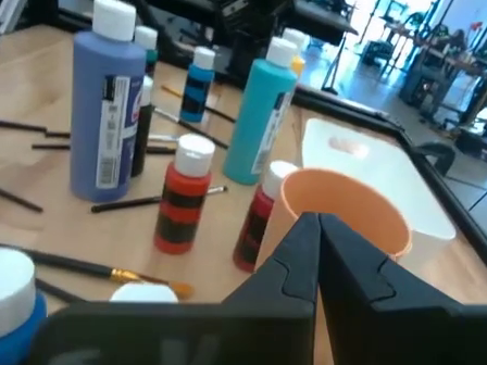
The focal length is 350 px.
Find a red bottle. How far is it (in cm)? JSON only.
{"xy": [188, 175], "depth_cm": 25.7}
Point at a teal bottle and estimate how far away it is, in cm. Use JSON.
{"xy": [271, 85], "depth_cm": 35.7}
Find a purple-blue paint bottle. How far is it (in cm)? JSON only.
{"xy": [109, 58], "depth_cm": 24.9}
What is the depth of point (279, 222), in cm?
18.2
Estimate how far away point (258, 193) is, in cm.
27.5
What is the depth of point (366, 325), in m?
0.060
